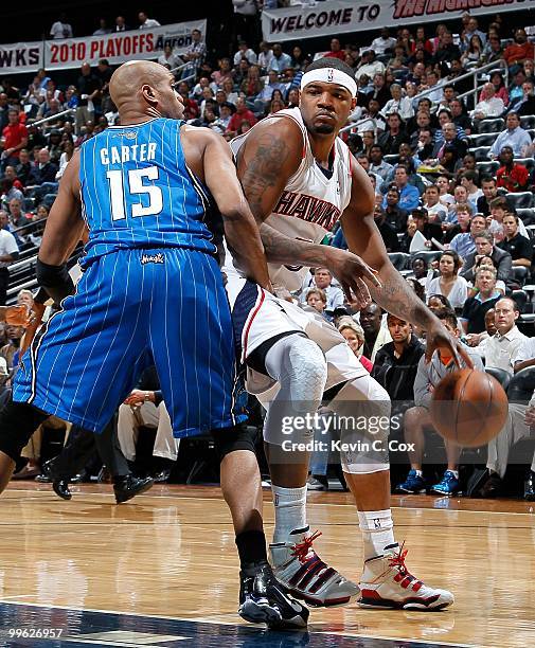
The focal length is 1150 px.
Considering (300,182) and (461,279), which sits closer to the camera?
(300,182)

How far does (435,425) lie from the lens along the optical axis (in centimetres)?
423

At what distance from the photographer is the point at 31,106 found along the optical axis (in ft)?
69.6

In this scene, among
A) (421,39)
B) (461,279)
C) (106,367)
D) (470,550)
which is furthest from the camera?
(421,39)

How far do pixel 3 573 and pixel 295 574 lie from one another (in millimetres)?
1274

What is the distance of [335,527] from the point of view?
6.21 m

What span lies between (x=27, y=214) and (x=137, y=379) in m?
14.5

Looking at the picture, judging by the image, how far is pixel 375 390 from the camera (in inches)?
151

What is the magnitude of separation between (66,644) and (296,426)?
1.10 m

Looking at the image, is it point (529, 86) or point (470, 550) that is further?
point (529, 86)

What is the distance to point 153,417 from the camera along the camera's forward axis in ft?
31.6

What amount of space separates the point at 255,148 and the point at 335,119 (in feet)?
1.08

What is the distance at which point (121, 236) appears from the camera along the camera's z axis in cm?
332

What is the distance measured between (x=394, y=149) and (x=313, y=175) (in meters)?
10.8

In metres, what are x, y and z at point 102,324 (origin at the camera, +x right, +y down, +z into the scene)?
(-0.47, 0.00, 3.25)

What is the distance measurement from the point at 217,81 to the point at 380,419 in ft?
51.0

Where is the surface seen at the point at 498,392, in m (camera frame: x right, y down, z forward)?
(0.84, 0.25, 4.17)

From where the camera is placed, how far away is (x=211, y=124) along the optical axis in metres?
16.9

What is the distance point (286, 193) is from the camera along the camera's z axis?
3.90 m

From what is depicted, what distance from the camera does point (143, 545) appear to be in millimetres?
5305

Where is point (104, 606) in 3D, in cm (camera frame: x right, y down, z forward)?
(-49, 85, 348)

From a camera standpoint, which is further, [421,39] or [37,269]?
[421,39]

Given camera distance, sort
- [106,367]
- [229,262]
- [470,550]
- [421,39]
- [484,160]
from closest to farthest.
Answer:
[106,367] → [229,262] → [470,550] → [484,160] → [421,39]
